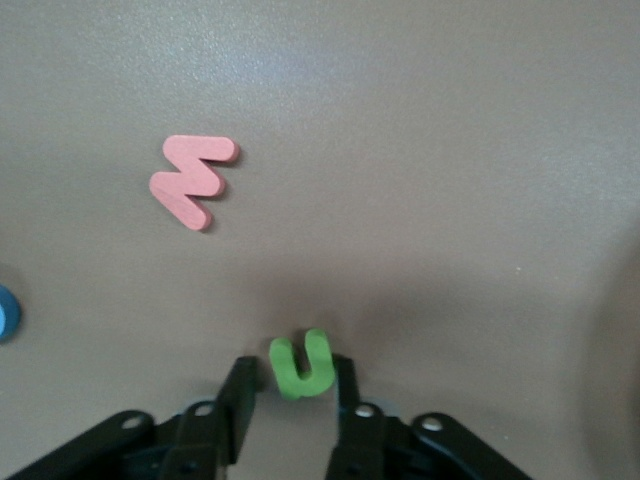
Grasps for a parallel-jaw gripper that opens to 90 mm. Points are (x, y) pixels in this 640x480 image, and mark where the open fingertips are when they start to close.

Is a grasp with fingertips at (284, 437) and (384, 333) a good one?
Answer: No

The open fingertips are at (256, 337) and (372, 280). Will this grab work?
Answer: No

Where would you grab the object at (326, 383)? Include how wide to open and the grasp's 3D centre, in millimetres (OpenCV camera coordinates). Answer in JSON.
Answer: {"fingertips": [[249, 376], [359, 345]], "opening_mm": 47, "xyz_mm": [-7, 48, 156]}

